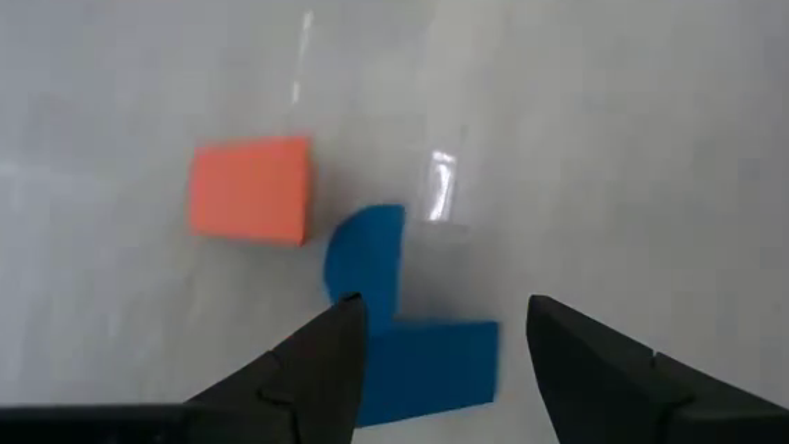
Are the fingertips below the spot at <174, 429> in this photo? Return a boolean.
False.
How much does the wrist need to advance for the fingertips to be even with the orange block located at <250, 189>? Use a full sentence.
Measured along the approach axis, the fingertips are short of the orange block located at <250, 189> by 2.7 centimeters.
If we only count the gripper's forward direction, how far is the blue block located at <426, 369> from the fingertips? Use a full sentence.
Along the gripper's pointing direction, the blue block located at <426, 369> lies ahead of the fingertips by 2.7 centimeters.
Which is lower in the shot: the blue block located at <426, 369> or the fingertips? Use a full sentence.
In the shot, the blue block located at <426, 369> appears lower than the fingertips.
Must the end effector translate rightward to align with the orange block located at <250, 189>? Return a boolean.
false
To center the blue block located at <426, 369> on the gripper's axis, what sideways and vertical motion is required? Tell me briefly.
Go 0.4 centimeters left and 3.7 centimeters down.
